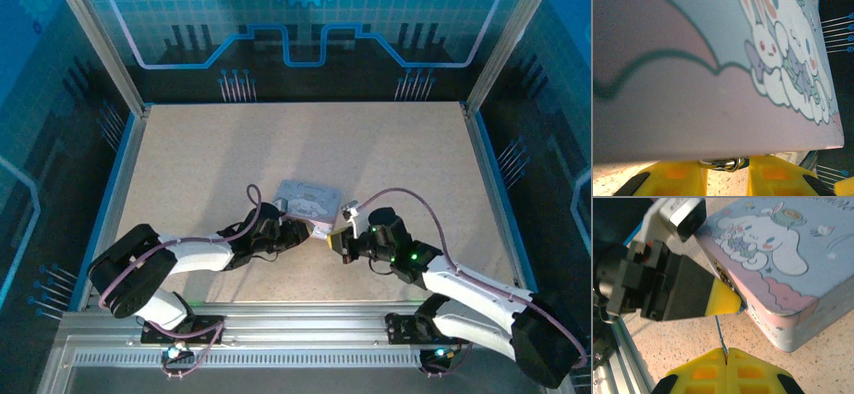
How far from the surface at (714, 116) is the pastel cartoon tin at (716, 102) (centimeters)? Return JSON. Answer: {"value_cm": 0.5}
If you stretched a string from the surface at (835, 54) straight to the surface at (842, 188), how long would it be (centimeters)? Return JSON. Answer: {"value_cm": 58.8}
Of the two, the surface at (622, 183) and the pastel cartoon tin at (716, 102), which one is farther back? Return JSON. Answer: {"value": "surface at (622, 183)"}
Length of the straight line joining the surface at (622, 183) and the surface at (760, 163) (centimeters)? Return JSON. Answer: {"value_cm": 9.2}
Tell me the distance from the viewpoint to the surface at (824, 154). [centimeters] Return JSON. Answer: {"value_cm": 59.0}
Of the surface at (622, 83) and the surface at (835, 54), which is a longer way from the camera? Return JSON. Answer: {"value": "surface at (835, 54)"}
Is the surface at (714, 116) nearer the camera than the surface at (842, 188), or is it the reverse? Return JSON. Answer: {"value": "surface at (714, 116)"}
